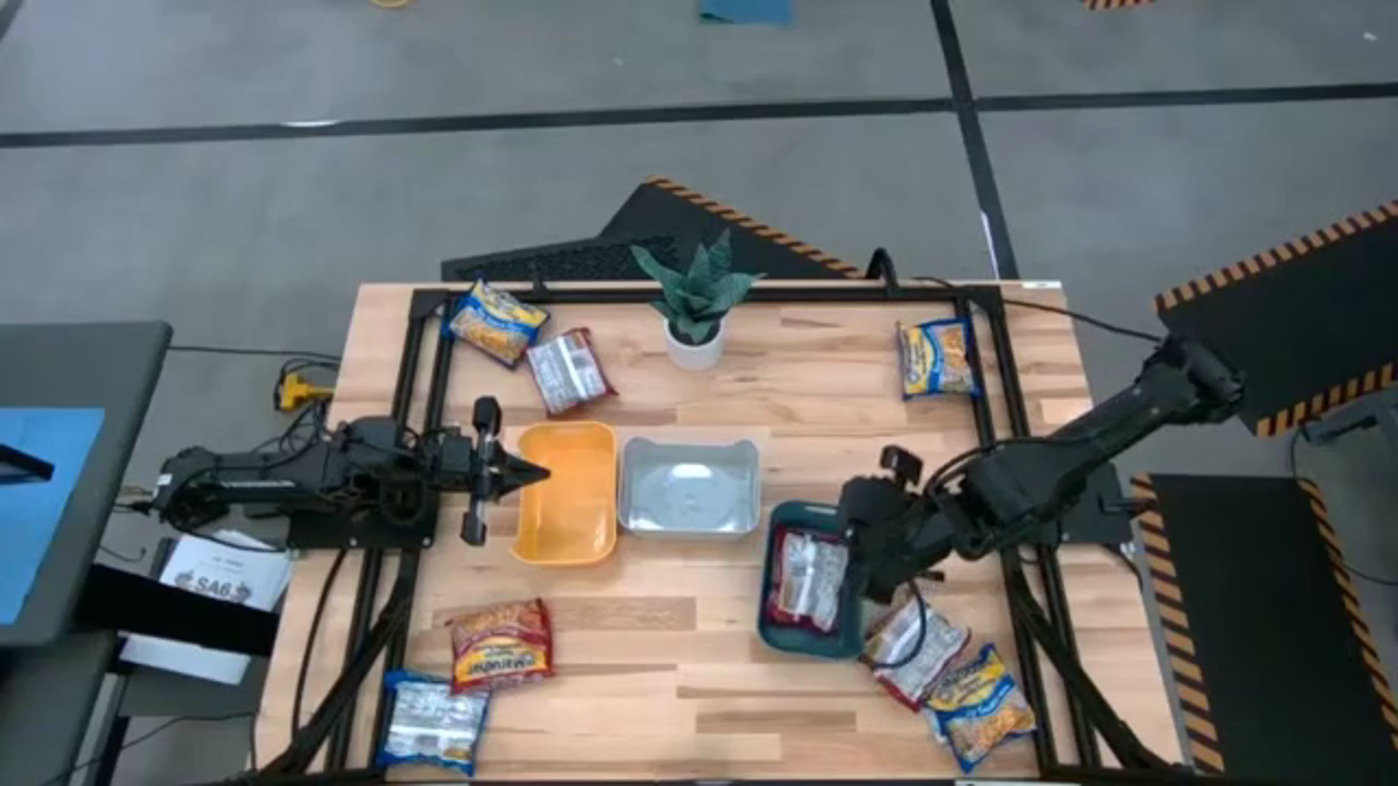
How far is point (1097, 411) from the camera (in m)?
0.657
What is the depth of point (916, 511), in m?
0.696
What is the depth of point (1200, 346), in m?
0.697
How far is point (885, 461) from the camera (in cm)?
81.9
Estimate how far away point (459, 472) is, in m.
0.812
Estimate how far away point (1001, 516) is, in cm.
64.7
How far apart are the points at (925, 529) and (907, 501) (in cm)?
9.9
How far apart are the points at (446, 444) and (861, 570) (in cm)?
49.6
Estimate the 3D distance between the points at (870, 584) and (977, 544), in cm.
14.0
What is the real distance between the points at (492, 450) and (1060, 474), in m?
0.634
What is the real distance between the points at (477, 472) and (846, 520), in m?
0.453
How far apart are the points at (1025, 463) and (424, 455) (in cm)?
68.1
